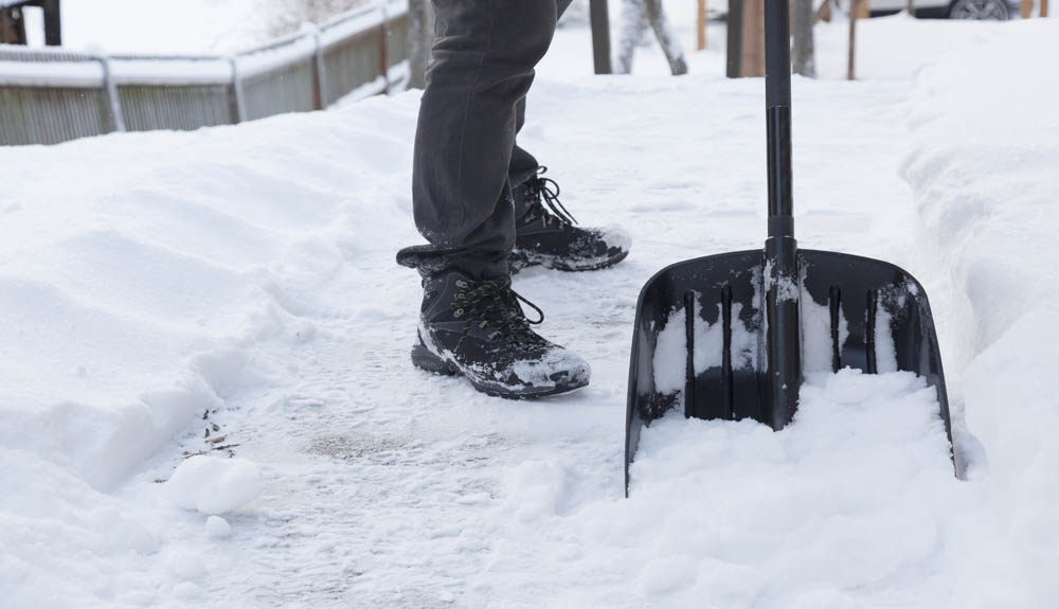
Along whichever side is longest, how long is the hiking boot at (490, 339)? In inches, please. about 11.1 inches
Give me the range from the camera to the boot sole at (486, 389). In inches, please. about 93.6 inches
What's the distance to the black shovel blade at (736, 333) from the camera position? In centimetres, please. about 214.5 centimetres
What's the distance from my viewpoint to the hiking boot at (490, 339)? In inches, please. about 94.2 inches
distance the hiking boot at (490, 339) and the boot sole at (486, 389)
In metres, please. about 0.079 metres
